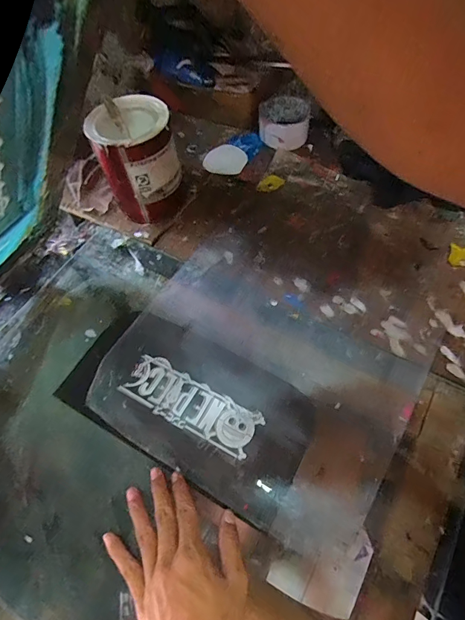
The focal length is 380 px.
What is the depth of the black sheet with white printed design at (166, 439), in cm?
43.9
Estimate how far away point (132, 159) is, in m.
0.505
